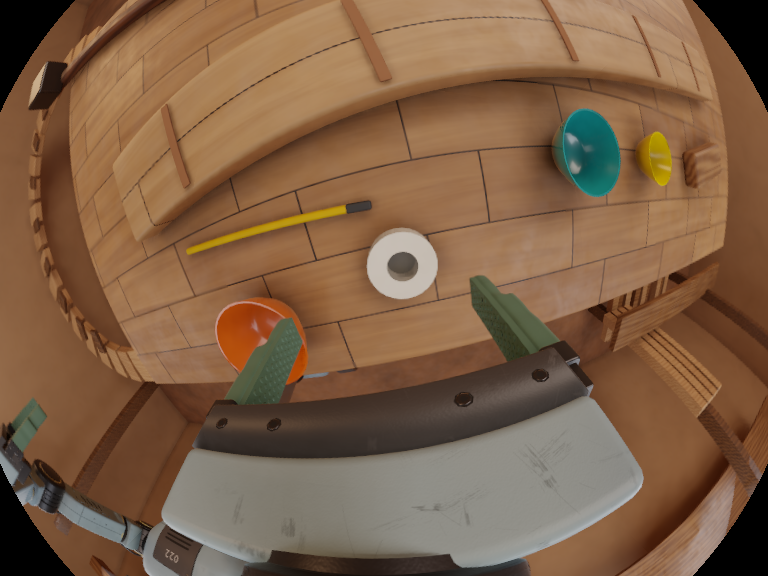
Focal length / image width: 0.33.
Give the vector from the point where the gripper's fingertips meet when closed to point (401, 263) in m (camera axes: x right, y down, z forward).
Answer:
(0.023, -0.045, 0.158)

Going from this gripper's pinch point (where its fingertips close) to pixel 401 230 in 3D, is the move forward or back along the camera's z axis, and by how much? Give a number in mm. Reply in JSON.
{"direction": "forward", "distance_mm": 125}

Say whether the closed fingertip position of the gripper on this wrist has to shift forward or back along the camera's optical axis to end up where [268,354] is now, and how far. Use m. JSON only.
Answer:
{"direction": "back", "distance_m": 0.035}

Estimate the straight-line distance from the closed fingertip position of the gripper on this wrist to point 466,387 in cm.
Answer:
9.8

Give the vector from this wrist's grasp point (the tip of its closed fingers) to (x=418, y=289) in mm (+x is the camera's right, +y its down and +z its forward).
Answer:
(42, -13, 144)

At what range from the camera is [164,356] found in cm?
38.0

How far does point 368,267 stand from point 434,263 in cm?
7.5

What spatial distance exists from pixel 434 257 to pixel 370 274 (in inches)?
2.94

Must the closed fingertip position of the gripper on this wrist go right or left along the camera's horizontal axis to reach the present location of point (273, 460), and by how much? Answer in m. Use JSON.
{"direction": "left", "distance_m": 0.025}

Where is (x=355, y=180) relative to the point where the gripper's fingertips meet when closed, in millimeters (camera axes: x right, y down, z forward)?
(-30, -136, 117)

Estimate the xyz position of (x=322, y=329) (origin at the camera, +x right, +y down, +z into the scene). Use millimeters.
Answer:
(-87, 58, 348)

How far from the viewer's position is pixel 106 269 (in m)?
0.298

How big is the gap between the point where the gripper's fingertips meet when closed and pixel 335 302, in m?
0.189

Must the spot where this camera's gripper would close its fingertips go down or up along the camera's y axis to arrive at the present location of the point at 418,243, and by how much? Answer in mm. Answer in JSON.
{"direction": "up", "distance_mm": 63}

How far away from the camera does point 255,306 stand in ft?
1.061

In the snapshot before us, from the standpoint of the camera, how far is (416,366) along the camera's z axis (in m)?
1.399

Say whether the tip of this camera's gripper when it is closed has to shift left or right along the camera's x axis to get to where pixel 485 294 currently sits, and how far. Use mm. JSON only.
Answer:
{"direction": "right", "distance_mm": 53}

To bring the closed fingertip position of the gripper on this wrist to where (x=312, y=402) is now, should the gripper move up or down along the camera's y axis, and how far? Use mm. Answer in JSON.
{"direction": "down", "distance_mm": 17}

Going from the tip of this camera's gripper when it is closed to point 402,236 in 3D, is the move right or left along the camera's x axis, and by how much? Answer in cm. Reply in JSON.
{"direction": "right", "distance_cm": 2.2}

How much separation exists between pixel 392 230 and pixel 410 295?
0.258 feet
